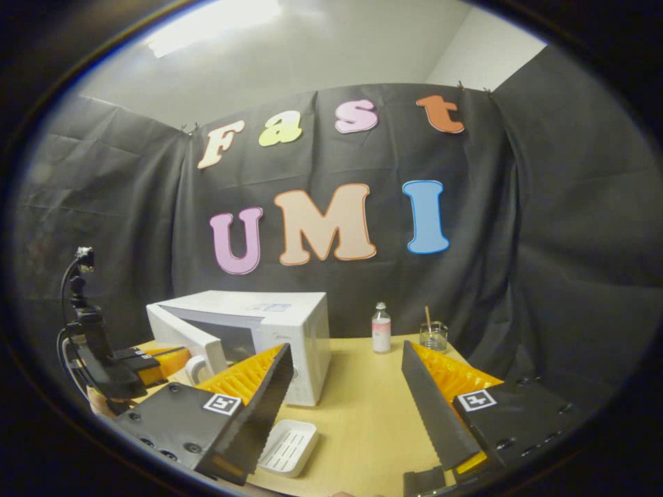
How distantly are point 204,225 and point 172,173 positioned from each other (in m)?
0.460

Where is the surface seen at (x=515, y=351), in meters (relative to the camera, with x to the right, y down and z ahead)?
(0.792, 0.508, 0.615)

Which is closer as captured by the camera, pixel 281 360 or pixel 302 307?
pixel 281 360

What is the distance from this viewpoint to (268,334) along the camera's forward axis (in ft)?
1.169

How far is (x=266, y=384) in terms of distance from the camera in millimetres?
89

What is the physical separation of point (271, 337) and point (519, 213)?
3.081 feet

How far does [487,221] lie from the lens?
0.681 m

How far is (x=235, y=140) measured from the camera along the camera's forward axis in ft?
3.103

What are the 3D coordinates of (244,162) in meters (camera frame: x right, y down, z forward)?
(-0.410, -0.453, 0.915)

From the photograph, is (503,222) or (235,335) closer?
(235,335)

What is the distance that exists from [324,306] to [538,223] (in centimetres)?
80.4

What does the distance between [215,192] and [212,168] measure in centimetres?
17.1

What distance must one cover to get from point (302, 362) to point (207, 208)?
3.007ft

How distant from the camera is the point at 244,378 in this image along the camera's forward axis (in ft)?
0.307

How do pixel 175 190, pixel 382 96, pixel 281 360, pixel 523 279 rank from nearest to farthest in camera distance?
pixel 281 360
pixel 523 279
pixel 382 96
pixel 175 190

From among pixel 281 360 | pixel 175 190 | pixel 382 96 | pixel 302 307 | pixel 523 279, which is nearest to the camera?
pixel 281 360

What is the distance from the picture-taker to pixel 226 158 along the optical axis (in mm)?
945

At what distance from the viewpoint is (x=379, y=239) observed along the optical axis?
2.562ft

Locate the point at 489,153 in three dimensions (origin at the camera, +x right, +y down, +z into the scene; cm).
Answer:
(63.2, -45.0, 66.0)

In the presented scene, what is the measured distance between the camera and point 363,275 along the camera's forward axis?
31.11 inches

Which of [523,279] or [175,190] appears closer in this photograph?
[523,279]

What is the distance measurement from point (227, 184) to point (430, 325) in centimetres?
106.3

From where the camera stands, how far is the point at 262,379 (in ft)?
0.308
